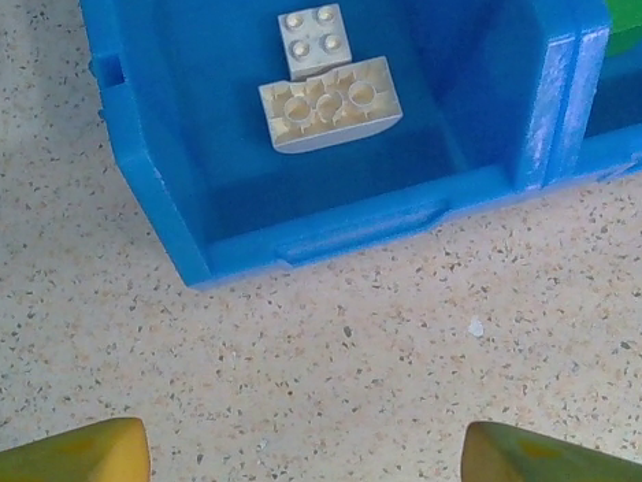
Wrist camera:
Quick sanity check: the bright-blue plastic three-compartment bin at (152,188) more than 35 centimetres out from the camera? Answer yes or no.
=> No.
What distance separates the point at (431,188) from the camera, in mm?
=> 223 millimetres.
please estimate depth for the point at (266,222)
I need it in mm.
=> 273 millimetres.
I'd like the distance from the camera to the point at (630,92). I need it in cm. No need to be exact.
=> 29 centimetres.
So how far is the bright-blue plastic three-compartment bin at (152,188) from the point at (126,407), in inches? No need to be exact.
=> 5 inches.
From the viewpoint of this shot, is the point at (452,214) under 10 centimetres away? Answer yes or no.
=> No.
